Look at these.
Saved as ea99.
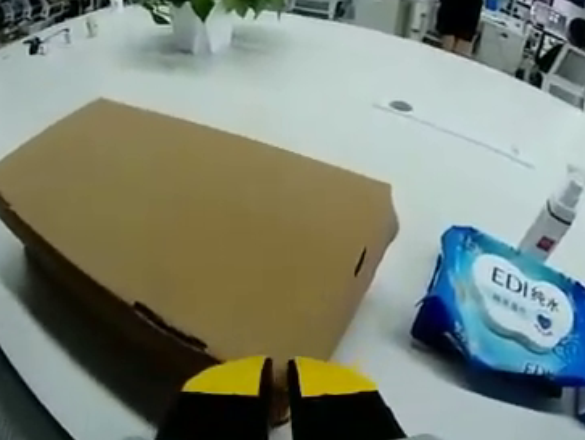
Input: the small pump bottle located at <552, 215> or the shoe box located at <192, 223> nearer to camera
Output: The shoe box.
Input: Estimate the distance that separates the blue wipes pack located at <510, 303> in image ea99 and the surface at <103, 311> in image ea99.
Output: 281 millimeters.
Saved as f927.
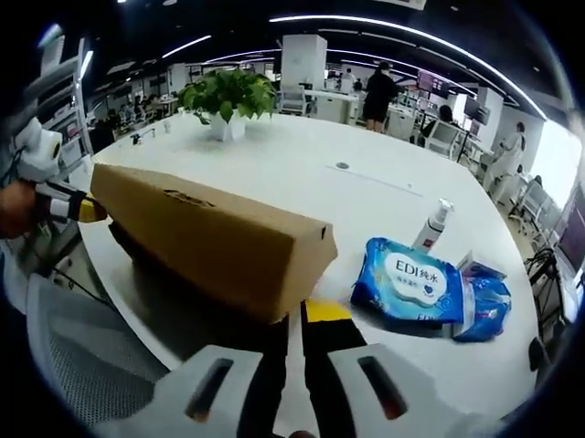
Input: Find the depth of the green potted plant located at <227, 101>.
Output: 540 millimeters.
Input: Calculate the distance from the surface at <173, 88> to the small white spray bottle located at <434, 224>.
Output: 7220 millimeters.
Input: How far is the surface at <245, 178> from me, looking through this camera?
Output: 463 millimeters.
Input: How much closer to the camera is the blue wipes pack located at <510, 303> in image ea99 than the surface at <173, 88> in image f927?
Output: 4163 millimeters.
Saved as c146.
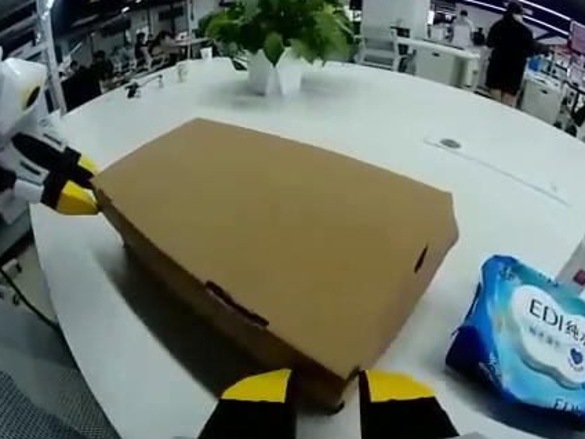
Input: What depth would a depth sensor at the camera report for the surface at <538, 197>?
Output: 335 millimeters.
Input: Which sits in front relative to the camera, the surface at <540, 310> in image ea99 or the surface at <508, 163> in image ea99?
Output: The surface at <540, 310> in image ea99.
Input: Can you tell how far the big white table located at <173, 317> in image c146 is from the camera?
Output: 225 millimeters.
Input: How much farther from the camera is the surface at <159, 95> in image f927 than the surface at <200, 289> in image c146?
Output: 4050 millimeters.
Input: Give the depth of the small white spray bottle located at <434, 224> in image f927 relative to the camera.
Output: 231 millimeters.
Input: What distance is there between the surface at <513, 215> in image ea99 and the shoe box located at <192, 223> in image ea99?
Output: 368 millimeters.
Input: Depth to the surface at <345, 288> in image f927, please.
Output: 251 millimeters.
